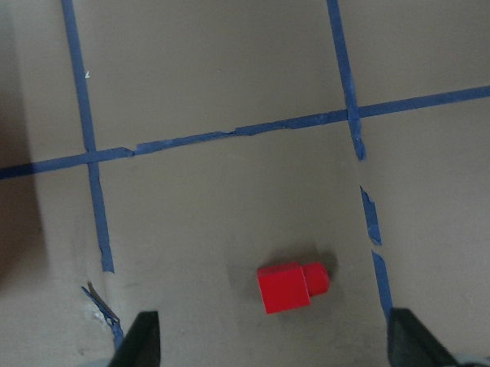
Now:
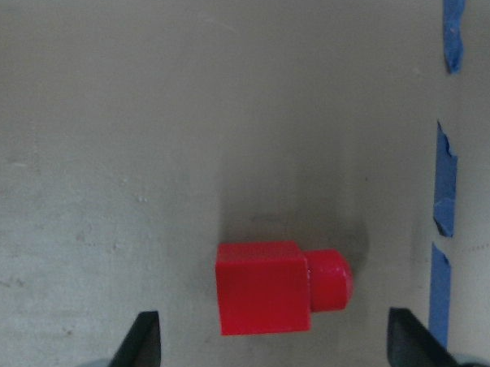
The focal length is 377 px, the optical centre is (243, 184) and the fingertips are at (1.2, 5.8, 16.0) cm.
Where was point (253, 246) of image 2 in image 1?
[274, 267]
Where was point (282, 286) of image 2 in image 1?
[292, 284]
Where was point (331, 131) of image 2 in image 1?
[304, 201]
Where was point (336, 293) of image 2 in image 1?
[321, 284]
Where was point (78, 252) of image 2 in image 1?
[182, 286]
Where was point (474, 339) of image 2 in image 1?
[407, 300]
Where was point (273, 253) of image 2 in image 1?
[285, 269]
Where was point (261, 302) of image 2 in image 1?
[283, 294]
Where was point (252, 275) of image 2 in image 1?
[276, 281]
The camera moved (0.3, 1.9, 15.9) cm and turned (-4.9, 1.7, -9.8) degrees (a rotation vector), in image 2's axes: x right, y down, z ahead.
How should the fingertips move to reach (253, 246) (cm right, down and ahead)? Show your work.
In image 1: (274, 267)
Lens distortion: small
With the camera's turn undone = (274, 267) rotated by (4.9, -1.7, 9.8) degrees = (251, 237)
Parallax in y = 237 - 246 = -9 px, too small to triangulate
Depth ≈ 17.1 cm
Right of the camera = (x - centre x) * depth / focal length = (253 - 243) * 17.1 / 377 = 0.5 cm
Down from the camera = (y - centre y) * depth / focal length = (246 - 184) * 17.1 / 377 = 2.8 cm
Offset = (right, down, depth) - fingertips = (0.5, 2.8, 17.1) - (1.2, 5.8, 16.0) = (-0.7, -3.0, 1.1) cm
Between the fingers? no
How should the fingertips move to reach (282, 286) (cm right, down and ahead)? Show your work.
In image 1: (292, 284)
Lens distortion: small
With the camera's turn undone = (292, 284) rotated by (4.9, -1.7, 9.8) degrees = (265, 256)
Parallax in y = 256 - 286 = -30 px
Pixels from centre = 256 - 184 = 72 px
Depth = (focal length * move down - pixels from centre * move ahead) / parallax = (377 * 1.9 - 72 * 15.9) / (-30) = (716.3 - 1144.8) / (-30) = -428.5 / (-30) = 14.3 cm
Right of the camera = (x - centre x) * depth / focal length = (282 - 243) * 14.3 / 377 = 1.5 cm
Down from the camera = (y - centre y) * depth / focal length = (286 - 184) * 14.3 / 377 = 3.9 cm
Offset = (right, down, depth) - fingertips = (1.5, 3.9, 14.3) - (1.2, 5.8, 16.0) = (0.3, -1.9, -1.7) cm
Between the fingers? no
